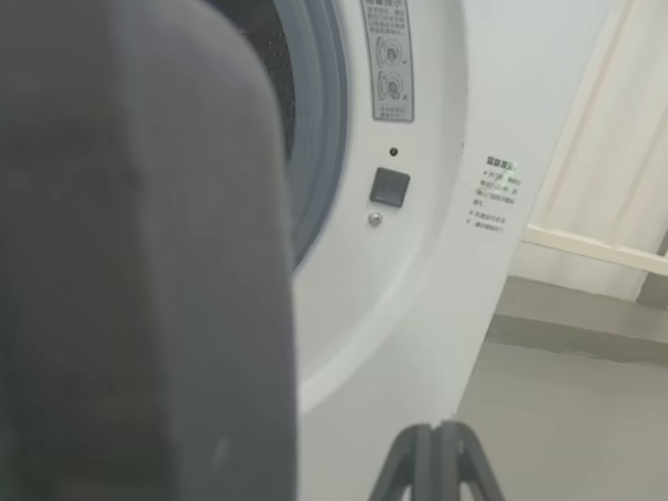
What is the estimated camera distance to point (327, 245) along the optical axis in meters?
0.417

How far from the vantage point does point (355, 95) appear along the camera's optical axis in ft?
1.248

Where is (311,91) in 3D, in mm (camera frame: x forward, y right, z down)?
(374, -11, -85)

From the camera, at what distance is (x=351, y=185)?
402mm

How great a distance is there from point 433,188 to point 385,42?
9.0 cm

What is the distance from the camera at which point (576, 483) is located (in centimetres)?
90.7

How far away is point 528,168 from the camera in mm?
398

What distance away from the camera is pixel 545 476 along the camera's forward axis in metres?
0.912

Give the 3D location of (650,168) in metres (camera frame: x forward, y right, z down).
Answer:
(1.282, 0.645, -0.173)

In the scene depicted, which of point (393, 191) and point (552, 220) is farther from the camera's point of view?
point (552, 220)

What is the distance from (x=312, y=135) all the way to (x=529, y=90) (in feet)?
0.417

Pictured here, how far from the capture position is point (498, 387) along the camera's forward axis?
3.669 feet

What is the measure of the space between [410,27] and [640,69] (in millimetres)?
1007

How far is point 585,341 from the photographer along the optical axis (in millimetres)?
1355

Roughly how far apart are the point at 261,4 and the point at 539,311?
113.7 centimetres

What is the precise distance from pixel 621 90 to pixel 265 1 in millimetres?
1033

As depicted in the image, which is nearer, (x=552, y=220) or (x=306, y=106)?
(x=306, y=106)

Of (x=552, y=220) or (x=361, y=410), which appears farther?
(x=552, y=220)

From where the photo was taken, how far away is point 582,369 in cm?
125.3

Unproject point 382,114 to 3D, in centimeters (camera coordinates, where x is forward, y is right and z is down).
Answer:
(38.8, 2.9, -7.8)

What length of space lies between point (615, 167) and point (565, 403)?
501mm
